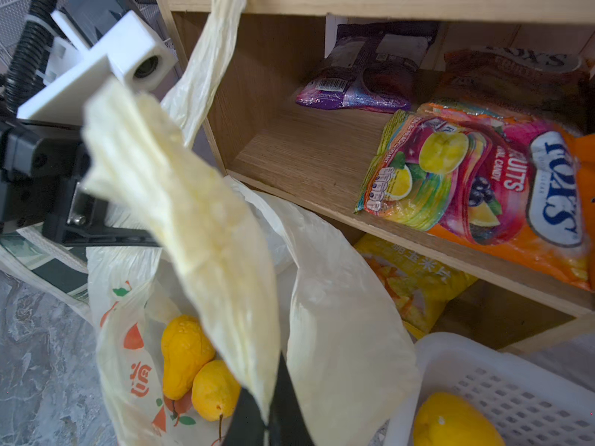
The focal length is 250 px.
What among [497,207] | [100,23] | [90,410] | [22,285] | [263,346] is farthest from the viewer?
[22,285]

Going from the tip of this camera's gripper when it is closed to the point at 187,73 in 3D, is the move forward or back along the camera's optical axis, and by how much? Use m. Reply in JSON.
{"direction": "forward", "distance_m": 0.036}

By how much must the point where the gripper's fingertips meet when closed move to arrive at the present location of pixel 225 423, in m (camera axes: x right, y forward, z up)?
(-0.045, 0.104, -0.103)

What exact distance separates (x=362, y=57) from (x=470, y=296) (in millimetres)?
311

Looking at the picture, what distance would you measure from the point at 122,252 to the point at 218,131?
0.141 m

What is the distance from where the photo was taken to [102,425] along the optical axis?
286 mm

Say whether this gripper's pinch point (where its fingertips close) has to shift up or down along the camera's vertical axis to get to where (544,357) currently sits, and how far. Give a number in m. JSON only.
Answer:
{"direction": "down", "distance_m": 0.092}

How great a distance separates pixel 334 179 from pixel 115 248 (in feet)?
0.657

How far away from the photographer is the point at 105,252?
0.167 m

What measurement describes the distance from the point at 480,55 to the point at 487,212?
208 mm

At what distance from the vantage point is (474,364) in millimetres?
236

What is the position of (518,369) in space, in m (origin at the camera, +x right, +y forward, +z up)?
(0.172, 0.226, -0.108)

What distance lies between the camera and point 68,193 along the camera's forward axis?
0.132 metres

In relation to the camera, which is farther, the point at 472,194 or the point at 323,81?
the point at 323,81

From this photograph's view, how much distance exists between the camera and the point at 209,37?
0.127 metres

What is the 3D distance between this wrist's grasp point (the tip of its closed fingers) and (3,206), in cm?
14.9

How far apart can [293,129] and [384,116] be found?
0.106 m

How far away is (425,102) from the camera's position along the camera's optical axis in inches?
12.23

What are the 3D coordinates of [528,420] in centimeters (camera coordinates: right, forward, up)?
(19.2, 24.4, -15.5)

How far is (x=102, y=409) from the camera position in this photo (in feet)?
0.969

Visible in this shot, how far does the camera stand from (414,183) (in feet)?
0.694

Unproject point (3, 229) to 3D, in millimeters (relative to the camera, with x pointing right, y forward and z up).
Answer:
(-162, 116, -3)

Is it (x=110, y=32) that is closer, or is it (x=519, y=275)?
(x=110, y=32)

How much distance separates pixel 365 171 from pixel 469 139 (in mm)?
82

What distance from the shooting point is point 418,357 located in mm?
231

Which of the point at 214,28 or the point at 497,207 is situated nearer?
the point at 214,28

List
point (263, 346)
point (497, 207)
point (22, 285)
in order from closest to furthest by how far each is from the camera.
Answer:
point (263, 346) → point (497, 207) → point (22, 285)
